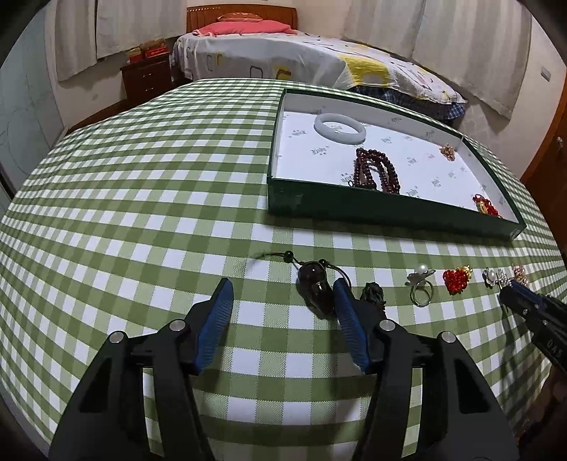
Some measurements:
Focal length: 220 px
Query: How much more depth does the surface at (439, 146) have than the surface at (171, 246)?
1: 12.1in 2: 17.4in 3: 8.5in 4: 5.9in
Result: 4
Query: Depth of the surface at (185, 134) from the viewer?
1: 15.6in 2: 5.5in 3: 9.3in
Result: 3
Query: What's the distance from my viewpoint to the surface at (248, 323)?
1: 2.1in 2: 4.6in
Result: 2
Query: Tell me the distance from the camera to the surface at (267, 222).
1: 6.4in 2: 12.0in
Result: 1
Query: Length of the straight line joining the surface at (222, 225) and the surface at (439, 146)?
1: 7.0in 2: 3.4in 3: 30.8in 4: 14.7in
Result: 4
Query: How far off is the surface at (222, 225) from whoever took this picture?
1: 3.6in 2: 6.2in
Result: 2
